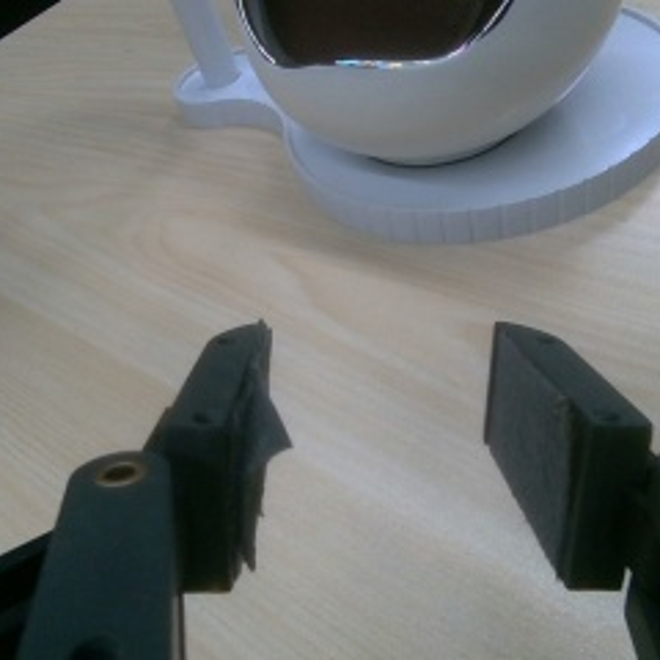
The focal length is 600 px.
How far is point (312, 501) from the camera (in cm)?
16.9
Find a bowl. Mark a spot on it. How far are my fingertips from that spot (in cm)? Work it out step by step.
Where the fingertips would meet: pixel (373, 365), depth: about 11.2 cm
Bowl: pixel (413, 78), depth: about 17.6 cm
Ahead = object depth - fingertip depth = 17.6 - 11.2 = 6.4 cm
Right of the fingertips: about 1.7 cm
Down from the fingertips: about -8.1 cm
Straight-line distance = sqrt(ahead^2 + right^2 + down^2) = sqrt(6.4^2 + 1.7^2 + (-8.1)^2) = 10.5 cm
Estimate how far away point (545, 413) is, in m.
0.081
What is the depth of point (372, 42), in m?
0.187
